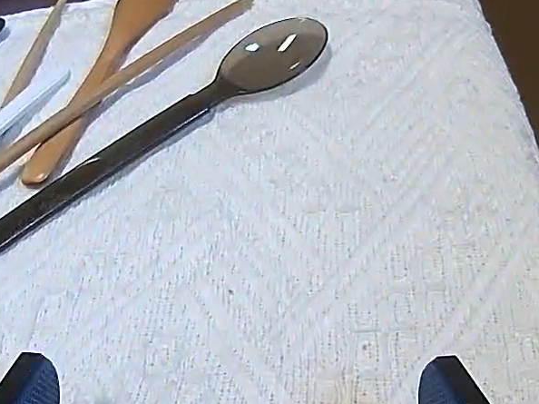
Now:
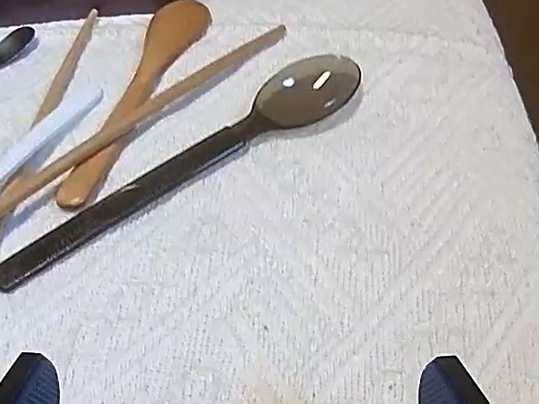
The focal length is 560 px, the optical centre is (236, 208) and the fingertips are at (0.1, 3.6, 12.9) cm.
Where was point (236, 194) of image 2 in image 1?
[200, 160]
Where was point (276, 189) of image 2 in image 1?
[242, 152]
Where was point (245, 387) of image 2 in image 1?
[209, 353]
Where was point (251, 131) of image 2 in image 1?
[216, 97]
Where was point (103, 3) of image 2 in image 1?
out of view
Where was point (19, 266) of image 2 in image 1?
out of view
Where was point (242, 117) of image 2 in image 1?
[206, 84]
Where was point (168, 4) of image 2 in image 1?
out of view
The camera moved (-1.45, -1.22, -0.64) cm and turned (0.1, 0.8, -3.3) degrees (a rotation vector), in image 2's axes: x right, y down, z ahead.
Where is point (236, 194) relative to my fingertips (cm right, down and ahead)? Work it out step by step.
Same point in image 1: (200, 160)
Lens distortion: small
With the camera's turn undone = (200, 160) rotated by (-0.1, -0.8, 3.3) degrees = (195, 159)
Shift in x = 195 - 236 = -41 px
Pixels from centre = 195 - 236 = -41 px
Depth = (focal length * move right - pixels from centre * move ahead) / shift = (560 * (-1.45) - (-41) * (-0.64)) / (-41) = (-812 - 26.24) / (-41) = -838.24 / (-41) = 20.4 cm
Right of the camera = (x - centre x) * depth / focal length = (236 - 236) * 20.4 / 560 = 0.0 cm
Down from the camera = (y - centre y) * depth / focal length = (194 - 208) * 20.4 / 560 = -0.5 cm
From the fingertips = (right, down, depth) - fingertips = (0.0, -0.5, 20.4) - (0.1, 3.6, 12.9) = (-0.1, -4.1, 7.5) cm
If I closed now, would that point be between the fingertips? no
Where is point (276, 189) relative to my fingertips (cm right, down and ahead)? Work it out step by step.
Same point in image 1: (242, 152)
Lens distortion: small
With the camera's turn undone = (242, 152) rotated by (-0.1, -0.8, 3.3) degrees = (237, 153)
Shift in x = 237 - 276 = -39 px
Pixels from centre = 237 - 236 = 1 px
Depth = (focal length * move right - pixels from centre * move ahead) / shift = (560 * (-1.45) - 1 * (-0.64)) / (-39) = (-812 - (-0.64)) / (-39) = -811.36 / (-39) = 20.8 cm
Right of the camera = (x - centre x) * depth / focal length = (276 - 236) * 20.8 / 560 = 1.5 cm
Down from the camera = (y - centre y) * depth / focal length = (189 - 208) * 20.8 / 560 = -0.7 cm
From the fingertips = (right, down, depth) - fingertips = (1.5, -0.7, 20.8) - (0.1, 3.6, 12.9) = (1.4, -4.3, 7.9) cm
If I closed now, would that point be between the fingertips? no
